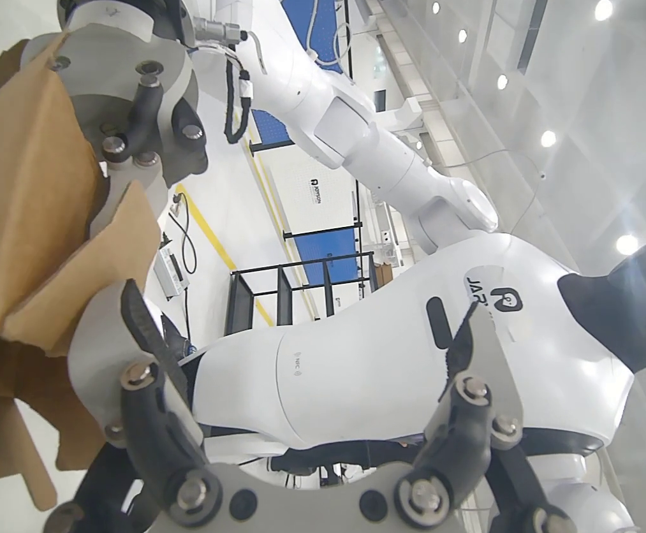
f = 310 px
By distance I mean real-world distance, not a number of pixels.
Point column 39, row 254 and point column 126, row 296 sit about three centimetres from each other.
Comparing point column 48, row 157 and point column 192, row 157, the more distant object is point column 192, row 157.
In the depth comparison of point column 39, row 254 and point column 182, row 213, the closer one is point column 39, row 254.
